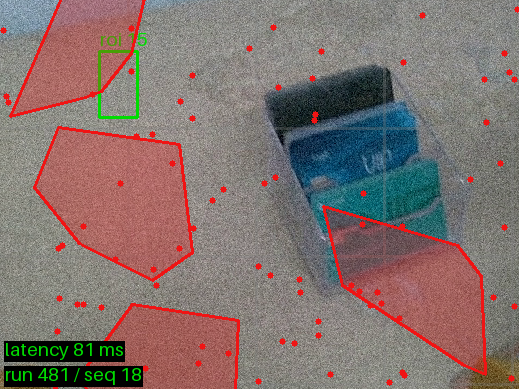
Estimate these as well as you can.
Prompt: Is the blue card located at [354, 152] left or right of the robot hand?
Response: Right

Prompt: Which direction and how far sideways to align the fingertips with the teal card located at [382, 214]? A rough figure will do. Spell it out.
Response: Right by eight centimetres

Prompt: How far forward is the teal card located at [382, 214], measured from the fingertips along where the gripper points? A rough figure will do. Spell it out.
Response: Eighteen centimetres

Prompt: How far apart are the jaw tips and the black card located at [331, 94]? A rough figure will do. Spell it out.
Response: Twenty-three centimetres

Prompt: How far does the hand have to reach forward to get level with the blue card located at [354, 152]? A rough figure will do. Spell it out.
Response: Twenty centimetres

